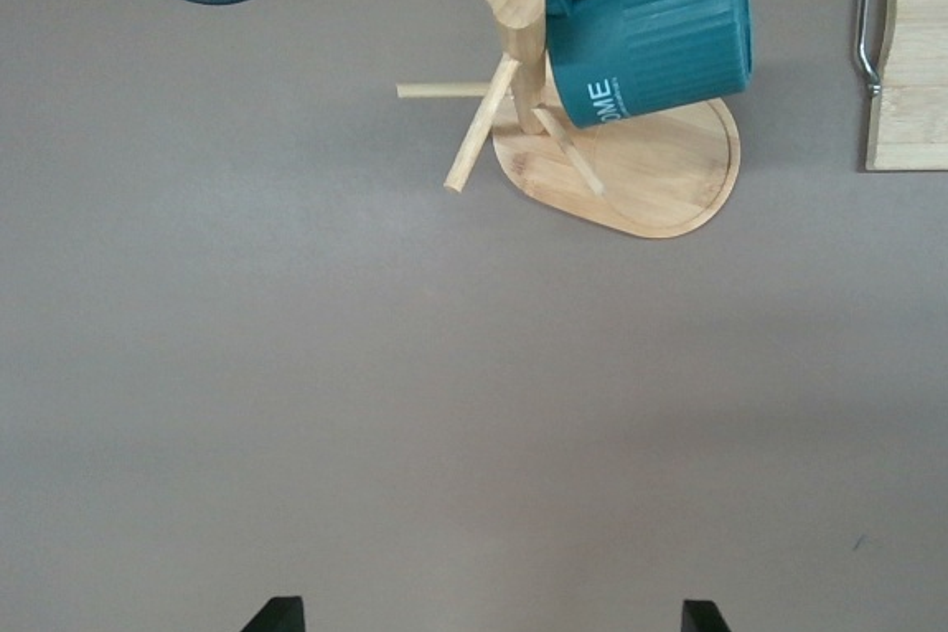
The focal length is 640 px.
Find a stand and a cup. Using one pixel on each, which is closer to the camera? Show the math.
Stand: at (660, 169), depth ≈ 56.1 cm
Cup: at (653, 53), depth ≈ 32.4 cm
Compare the depths: 32.4 < 56.1
Closer to the camera: cup
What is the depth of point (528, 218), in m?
0.583
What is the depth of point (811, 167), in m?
0.567
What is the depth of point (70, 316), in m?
0.611
